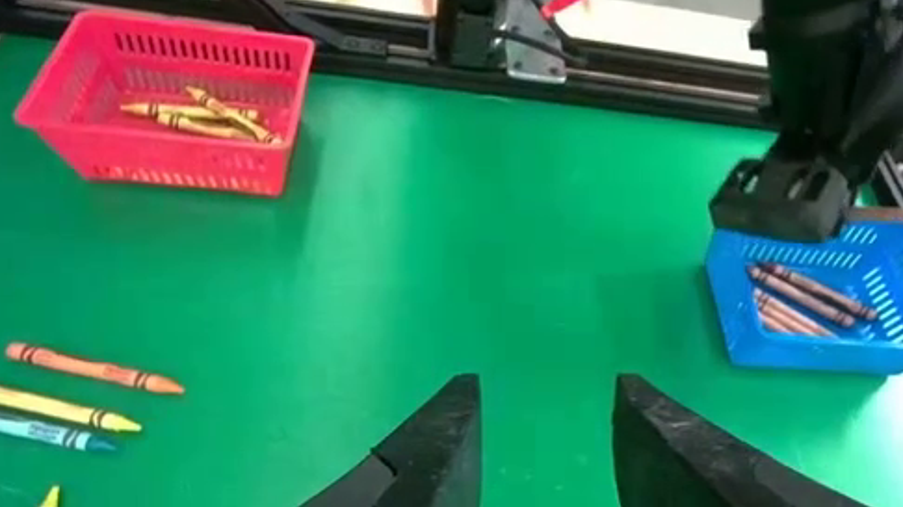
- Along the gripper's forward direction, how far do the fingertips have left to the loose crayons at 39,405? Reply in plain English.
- Looks like 7 inches.
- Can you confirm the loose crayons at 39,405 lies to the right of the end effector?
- no
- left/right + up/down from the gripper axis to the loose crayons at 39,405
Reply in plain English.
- The gripper should go 10 inches left and 4 inches down.
